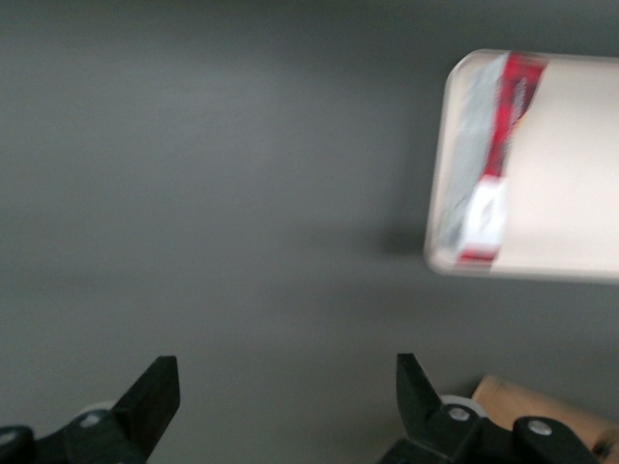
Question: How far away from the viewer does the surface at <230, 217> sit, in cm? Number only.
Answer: 48.1

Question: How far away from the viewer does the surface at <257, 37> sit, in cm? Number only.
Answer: 43.6

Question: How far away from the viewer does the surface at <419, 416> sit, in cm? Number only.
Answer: 11.4

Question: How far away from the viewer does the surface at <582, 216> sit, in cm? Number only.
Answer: 49.2

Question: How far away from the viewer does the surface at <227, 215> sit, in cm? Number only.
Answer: 48.1

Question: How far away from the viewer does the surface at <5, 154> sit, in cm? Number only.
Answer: 45.6

